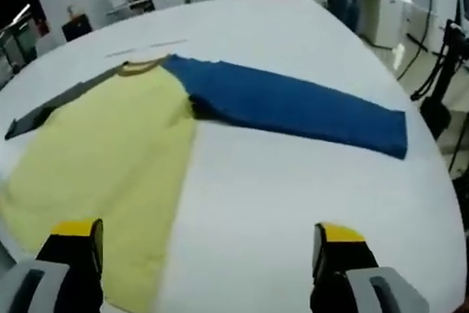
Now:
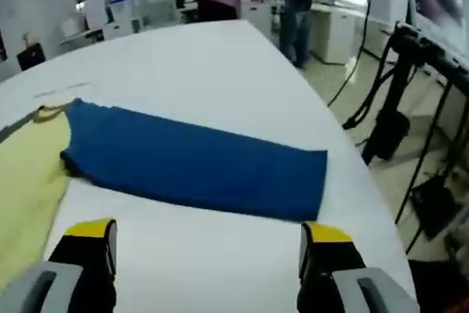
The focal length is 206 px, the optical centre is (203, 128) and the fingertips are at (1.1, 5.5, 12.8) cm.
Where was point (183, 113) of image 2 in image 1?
[280, 70]
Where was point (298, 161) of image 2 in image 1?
[384, 117]
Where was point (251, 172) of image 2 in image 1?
[353, 120]
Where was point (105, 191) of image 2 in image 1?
[242, 131]
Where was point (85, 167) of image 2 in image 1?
[222, 108]
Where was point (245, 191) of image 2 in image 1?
[352, 132]
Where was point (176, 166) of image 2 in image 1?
[296, 110]
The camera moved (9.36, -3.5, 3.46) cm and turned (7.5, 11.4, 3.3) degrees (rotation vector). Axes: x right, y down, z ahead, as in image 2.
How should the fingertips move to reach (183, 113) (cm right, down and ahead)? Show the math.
In image 1: (280, 70)
Lens distortion: too large to triangulate
Depth by eye ~ 30.6 cm
Right of the camera = (x - centre x) * depth / focal length = (183 - 203) * 30.6 / 206 = -3.0 cm
Down from the camera = (y - centre y) * depth / focal length = (113 - 128) * 30.6 / 206 = -2.2 cm
From the fingertips = (right, down, depth) - fingertips = (-3.0, -2.2, 30.6) - (1.1, 5.5, 12.8) = (-4.1, -7.7, 17.8) cm
Is that point where the fingertips would close? no
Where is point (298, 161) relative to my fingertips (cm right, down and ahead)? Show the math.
In image 1: (384, 117)
Lens distortion: too large to triangulate
Depth by eye ~ 20.3 cm
Right of the camera ~ 10.1 cm
Down from the camera ~ 3.5 cm
From the fingertips = (right, down, depth) - fingertips = (10.1, 3.5, 20.3) - (1.1, 5.5, 12.8) = (9.0, -2.0, 7.5) cm
Is that point where the fingertips would close? no
